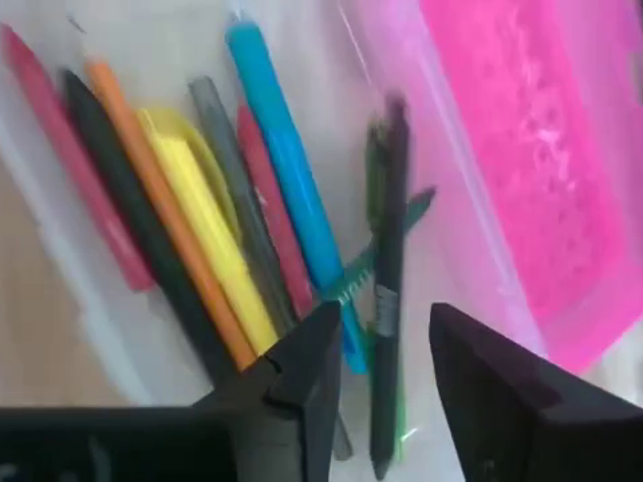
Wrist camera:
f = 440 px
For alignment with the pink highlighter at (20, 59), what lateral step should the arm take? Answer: 0.105 metres to the left
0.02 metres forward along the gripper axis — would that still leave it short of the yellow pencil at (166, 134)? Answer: yep
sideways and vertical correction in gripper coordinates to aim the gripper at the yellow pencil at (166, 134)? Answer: 0.067 metres to the left; 0.039 metres up
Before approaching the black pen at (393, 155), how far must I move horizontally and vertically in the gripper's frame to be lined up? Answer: 0.008 metres to the right; 0.028 metres up
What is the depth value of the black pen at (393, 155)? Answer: 0.170 metres
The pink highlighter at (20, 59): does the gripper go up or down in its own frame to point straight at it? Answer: up
